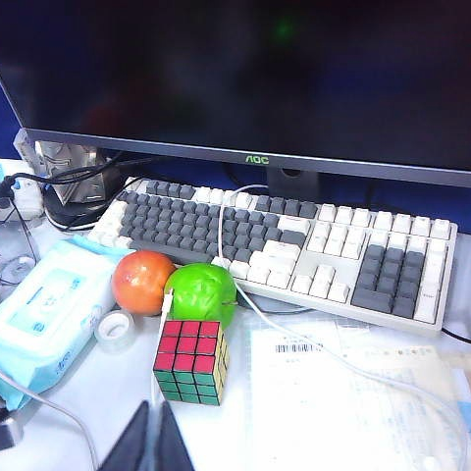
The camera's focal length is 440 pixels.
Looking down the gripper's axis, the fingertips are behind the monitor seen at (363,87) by 0.291 meters.
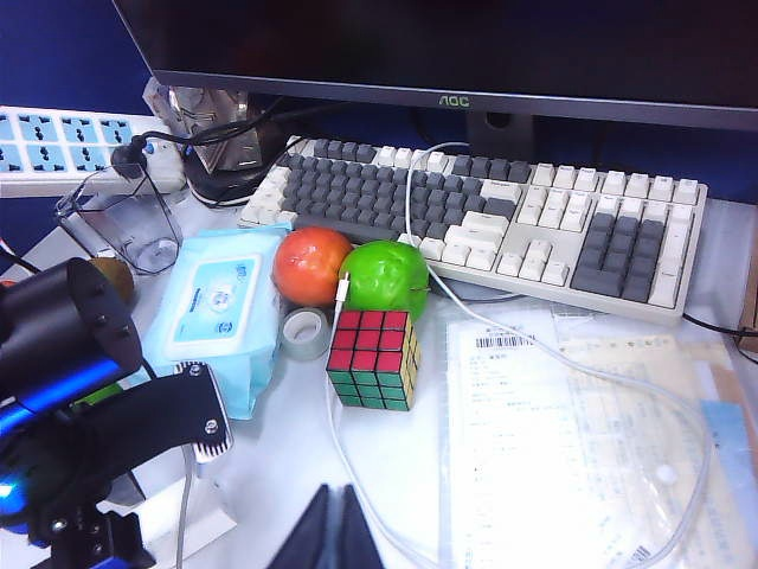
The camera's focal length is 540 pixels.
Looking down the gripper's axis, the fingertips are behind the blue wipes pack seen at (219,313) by 0.335 meters.
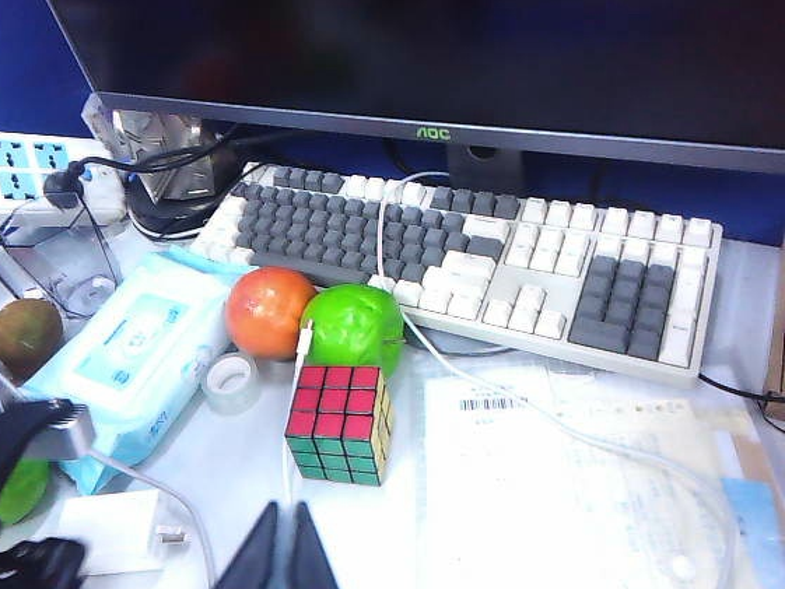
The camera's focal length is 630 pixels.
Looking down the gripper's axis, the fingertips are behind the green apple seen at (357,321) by 0.304 meters.
